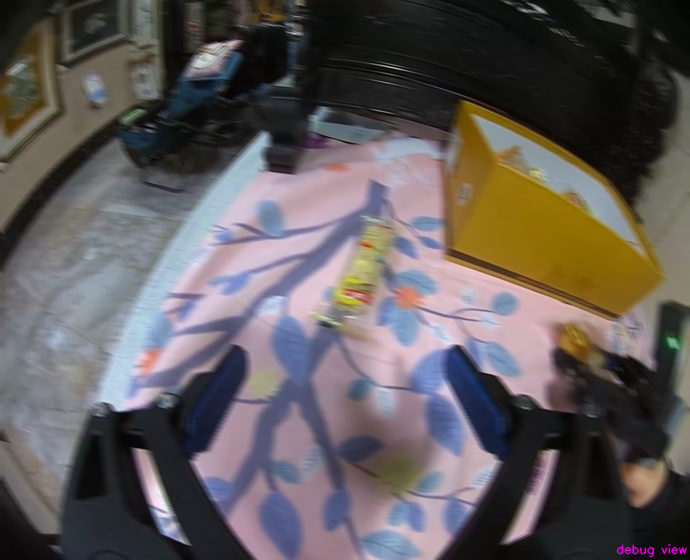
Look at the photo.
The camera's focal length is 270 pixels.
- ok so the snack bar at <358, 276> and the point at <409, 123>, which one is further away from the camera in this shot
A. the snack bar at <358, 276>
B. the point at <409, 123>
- B
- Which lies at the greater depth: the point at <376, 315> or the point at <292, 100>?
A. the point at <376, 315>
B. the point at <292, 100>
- B
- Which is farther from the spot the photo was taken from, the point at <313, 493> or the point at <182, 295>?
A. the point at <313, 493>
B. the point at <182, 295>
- B
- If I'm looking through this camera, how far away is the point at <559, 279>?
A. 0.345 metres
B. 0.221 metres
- B
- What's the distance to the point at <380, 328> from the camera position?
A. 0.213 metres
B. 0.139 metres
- A
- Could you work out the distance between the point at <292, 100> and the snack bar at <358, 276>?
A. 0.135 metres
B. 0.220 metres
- B
